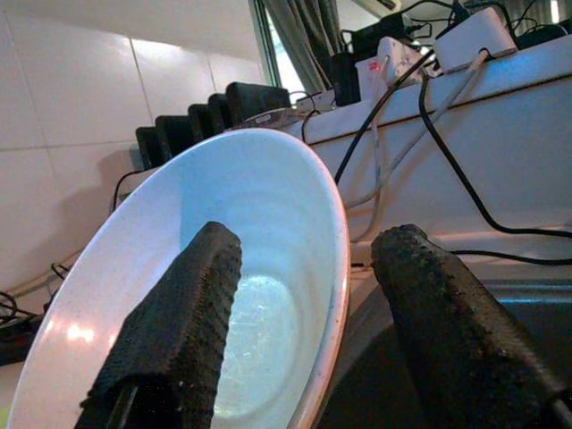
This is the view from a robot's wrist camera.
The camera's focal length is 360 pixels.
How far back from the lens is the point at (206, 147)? 0.187 meters
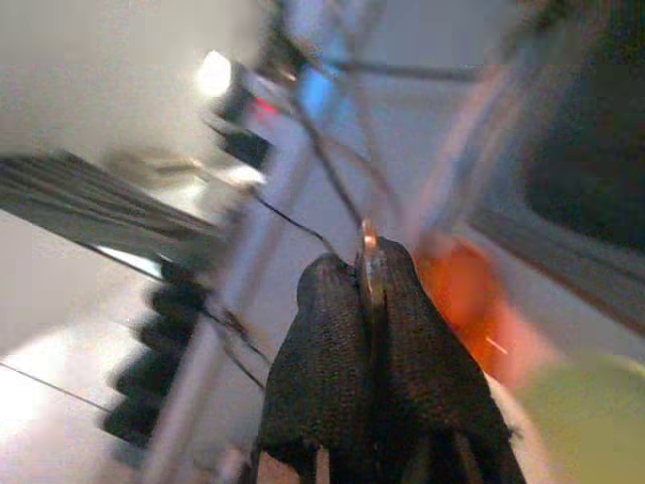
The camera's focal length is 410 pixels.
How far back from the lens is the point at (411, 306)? 0.070 meters
